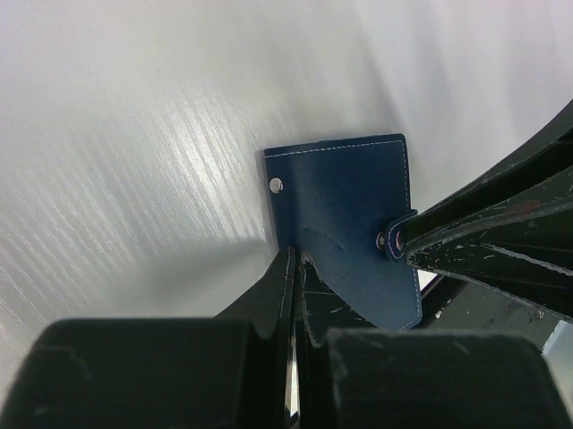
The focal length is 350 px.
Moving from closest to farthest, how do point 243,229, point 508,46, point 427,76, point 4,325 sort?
point 4,325 < point 243,229 < point 427,76 < point 508,46

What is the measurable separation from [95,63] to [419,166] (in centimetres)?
17.3

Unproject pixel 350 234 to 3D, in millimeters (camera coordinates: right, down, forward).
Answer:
(28, 9, 166)

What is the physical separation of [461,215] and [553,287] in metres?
0.046

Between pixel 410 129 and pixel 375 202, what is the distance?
6.2 centimetres

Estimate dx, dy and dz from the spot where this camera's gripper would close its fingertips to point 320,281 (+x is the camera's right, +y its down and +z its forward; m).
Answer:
(0.008, 0.001, -0.043)

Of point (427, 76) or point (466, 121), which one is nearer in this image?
point (427, 76)

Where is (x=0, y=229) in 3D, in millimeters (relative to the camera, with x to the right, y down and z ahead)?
(-91, 4, 108)

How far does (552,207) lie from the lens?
0.384ft

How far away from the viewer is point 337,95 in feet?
0.571

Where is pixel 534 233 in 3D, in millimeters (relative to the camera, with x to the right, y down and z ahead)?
(94, 7, 134)

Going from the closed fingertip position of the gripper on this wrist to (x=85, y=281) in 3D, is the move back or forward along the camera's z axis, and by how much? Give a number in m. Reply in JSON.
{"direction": "back", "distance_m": 0.028}

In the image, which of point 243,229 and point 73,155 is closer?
point 73,155

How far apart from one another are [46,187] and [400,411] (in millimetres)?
126

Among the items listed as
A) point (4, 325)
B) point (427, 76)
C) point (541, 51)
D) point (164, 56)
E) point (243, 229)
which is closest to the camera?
point (4, 325)

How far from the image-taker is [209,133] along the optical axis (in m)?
0.141

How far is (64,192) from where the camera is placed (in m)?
0.116

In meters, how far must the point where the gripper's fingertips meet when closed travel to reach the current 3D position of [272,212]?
0.024

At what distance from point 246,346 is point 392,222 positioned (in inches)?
5.95

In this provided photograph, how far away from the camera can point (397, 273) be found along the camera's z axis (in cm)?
18.2

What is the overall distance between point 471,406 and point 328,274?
13.1cm

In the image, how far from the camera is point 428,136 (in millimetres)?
214

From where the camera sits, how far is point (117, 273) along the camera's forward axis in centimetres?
12.6

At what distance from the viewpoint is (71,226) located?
11.8 centimetres

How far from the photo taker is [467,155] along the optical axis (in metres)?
0.237

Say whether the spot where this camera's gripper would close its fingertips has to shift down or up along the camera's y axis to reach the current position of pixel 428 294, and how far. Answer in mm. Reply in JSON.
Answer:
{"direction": "down", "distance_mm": 32}

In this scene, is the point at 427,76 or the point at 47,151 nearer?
the point at 47,151
